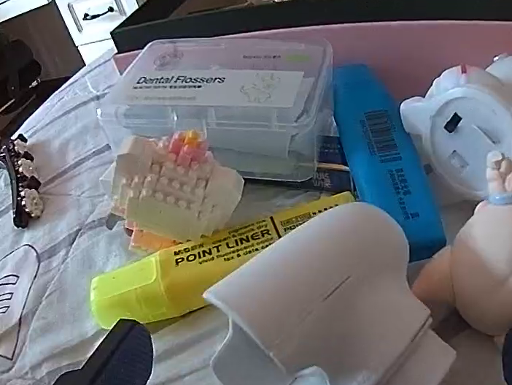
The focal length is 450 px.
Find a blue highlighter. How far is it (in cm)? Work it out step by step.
Location: (388, 159)
Endpoints: (350, 175), (415, 148)
Apparent span = √((415 − 350)² + (175 − 148)²) = 70 px
True span ≈ 2.5 cm
Distance from the camera = focal length × true span / apparent span = 450 × 2.5 / 70 = 16.1 cm
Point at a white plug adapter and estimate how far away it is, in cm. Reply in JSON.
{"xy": [333, 309], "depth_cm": 9.5}
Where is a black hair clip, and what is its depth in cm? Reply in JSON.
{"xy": [23, 181], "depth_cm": 20.8}
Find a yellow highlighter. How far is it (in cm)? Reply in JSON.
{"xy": [216, 261], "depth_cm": 14.5}
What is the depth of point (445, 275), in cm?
11.8
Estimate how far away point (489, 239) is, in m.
0.114
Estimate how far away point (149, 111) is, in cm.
15.5
